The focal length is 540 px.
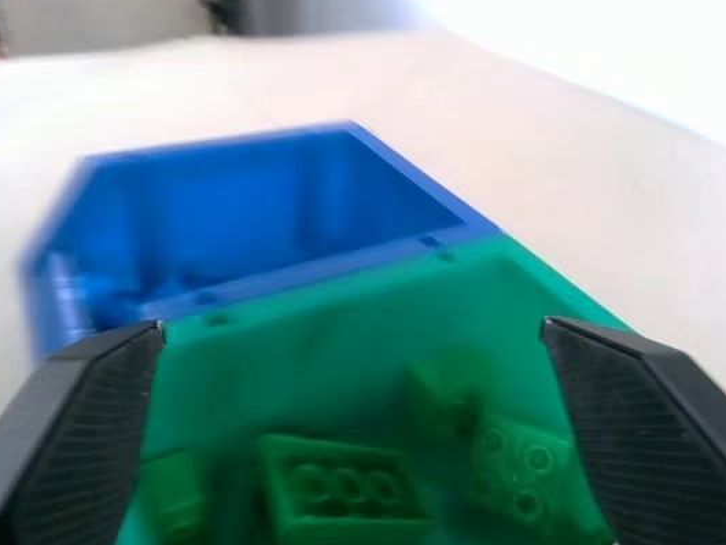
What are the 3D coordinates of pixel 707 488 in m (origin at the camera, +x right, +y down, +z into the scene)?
(0.039, 0.024, 0.062)

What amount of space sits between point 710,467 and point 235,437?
0.146 meters

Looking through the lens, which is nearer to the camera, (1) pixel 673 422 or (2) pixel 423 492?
(1) pixel 673 422

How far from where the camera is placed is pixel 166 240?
0.262 meters

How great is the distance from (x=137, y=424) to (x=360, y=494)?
0.348 ft

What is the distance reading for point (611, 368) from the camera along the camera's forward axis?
8.1cm

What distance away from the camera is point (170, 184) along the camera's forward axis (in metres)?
0.251

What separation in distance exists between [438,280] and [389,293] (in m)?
0.020

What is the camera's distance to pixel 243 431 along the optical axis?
0.180 meters

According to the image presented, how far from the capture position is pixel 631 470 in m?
0.075

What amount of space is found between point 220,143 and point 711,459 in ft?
0.781

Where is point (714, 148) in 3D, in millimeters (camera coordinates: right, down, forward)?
(321, -113, 516)

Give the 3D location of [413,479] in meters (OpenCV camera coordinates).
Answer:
(0.017, 0.071, 0.185)

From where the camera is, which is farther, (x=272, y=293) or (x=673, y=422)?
(x=272, y=293)

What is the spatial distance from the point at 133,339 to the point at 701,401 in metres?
0.079

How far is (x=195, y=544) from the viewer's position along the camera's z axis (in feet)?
0.506

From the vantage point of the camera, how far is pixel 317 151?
0.284 metres

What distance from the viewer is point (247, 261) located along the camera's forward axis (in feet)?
0.955

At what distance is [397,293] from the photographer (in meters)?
0.185

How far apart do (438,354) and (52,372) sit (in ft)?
0.539

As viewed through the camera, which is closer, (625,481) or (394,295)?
(625,481)
